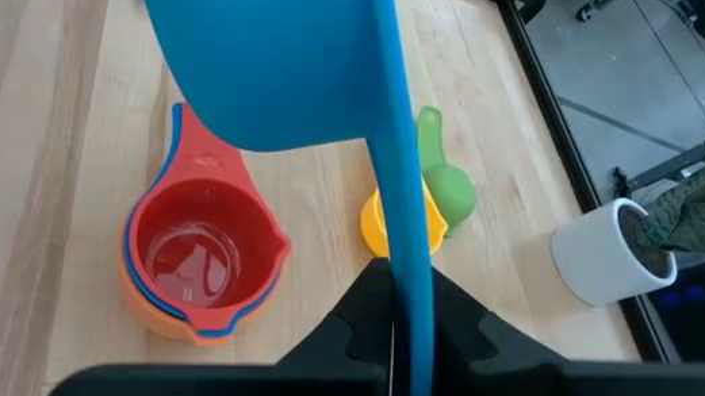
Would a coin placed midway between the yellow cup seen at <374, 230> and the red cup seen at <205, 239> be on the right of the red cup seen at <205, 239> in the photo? yes
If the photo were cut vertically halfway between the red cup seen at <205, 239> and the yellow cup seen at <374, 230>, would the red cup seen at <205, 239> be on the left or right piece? left
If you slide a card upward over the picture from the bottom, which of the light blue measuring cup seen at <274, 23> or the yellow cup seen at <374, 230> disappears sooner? the yellow cup
